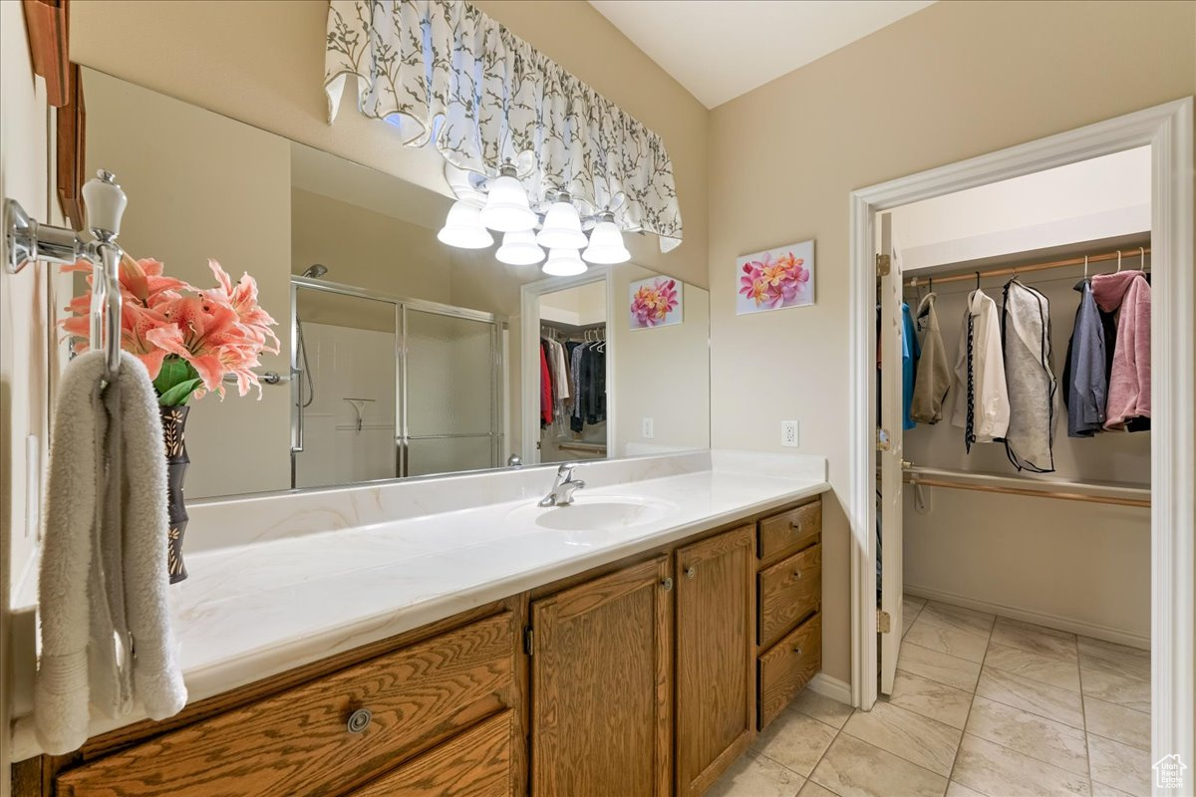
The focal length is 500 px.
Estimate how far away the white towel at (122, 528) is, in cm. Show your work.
Opposite edges: (82, 353), (82, 747)
True span ≈ 34.6 cm
Span in the image = 747 − 353 = 394 px
Depth = focal length × true span ÷ span in the image = 500 × 34.6 ÷ 394 = 43.9 cm
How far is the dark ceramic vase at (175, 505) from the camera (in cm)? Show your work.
Opposite edges: (174, 406), (174, 584)
True span ≈ 26.2 cm
Span in the image = 584 − 406 = 178 px
Depth = focal length × true span ÷ span in the image = 500 × 26.2 ÷ 178 = 73.6 cm
